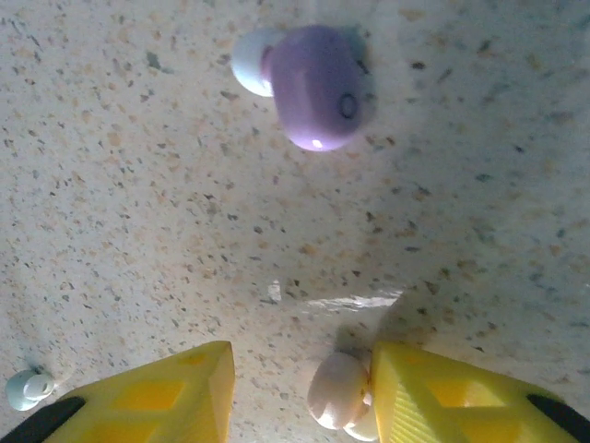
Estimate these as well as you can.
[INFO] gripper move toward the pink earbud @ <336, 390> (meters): right: 0.009 / down: 0.007 / back: 0.004
